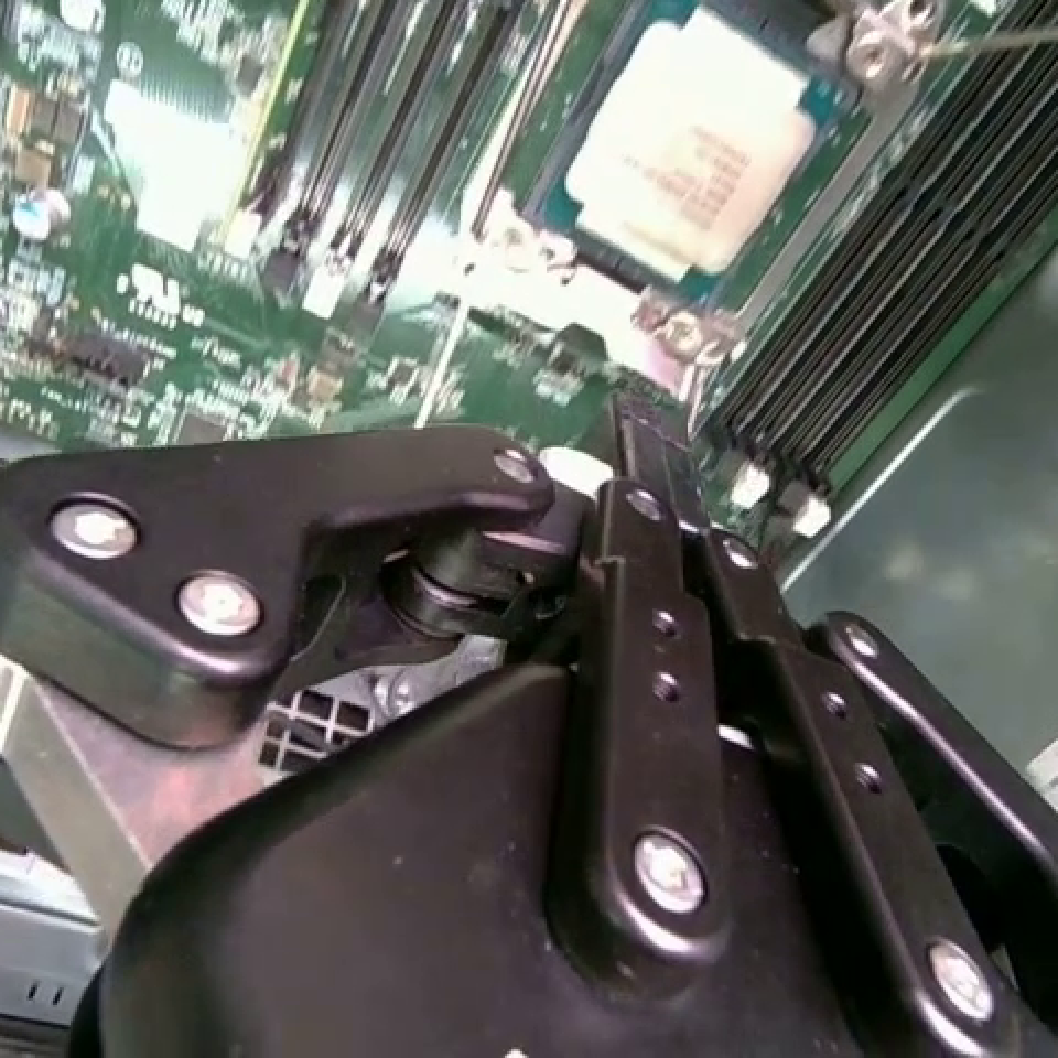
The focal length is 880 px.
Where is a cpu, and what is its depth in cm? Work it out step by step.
Location: (684, 155)
Edges: (607, 97), (775, 198)
Size in pixels = sqrt((775 - 607)^2 + (198 - 97)^2) = 196 px
True size: about 4.3 cm
Distance from the camera = focal length * true size / size in pixels = 880 * 4.3 / 196 = 19.3 cm
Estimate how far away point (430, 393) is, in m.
0.224
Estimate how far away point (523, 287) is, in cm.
20.2
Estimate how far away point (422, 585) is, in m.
0.112
